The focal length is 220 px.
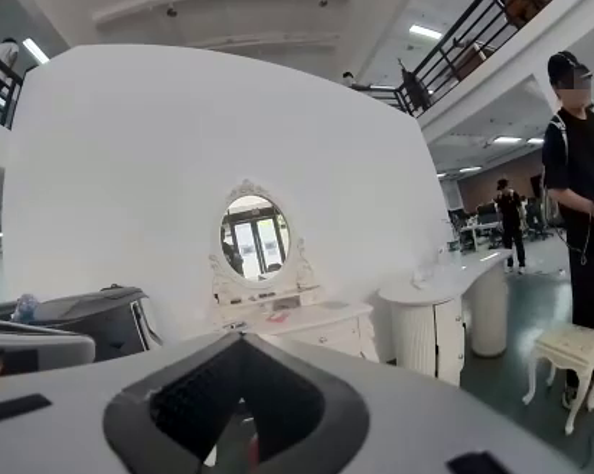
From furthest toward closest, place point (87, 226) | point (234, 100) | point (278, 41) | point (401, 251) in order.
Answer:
point (278, 41) > point (401, 251) > point (234, 100) > point (87, 226)

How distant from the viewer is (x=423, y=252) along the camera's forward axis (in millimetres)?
1767

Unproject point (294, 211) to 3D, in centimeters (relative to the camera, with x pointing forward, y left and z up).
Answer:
(147.2, 1.2, 17.4)

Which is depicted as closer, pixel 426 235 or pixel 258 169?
pixel 258 169

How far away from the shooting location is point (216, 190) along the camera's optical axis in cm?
132.9

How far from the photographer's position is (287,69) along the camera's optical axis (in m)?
1.621

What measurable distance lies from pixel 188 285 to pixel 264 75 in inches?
68.70

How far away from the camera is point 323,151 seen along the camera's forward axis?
5.210ft

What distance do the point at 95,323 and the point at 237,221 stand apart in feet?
3.260

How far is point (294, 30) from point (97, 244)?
623.6 centimetres

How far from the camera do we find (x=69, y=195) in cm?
98.9

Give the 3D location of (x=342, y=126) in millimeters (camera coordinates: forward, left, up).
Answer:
(1671, -392, 878)

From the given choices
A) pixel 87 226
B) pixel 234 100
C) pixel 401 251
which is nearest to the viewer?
pixel 87 226

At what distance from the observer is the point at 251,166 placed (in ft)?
4.643

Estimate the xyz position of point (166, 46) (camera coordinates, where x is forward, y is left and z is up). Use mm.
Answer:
(1321, 1057, 1735)

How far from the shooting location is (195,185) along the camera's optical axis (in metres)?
1.288

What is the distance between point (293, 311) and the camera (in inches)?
48.74

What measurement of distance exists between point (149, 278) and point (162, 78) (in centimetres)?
157.9

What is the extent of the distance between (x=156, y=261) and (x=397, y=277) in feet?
5.602

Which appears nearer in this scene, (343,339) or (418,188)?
(343,339)

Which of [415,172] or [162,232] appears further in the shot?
[415,172]

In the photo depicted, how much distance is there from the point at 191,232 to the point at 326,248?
905 mm

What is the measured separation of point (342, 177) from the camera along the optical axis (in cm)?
160.7
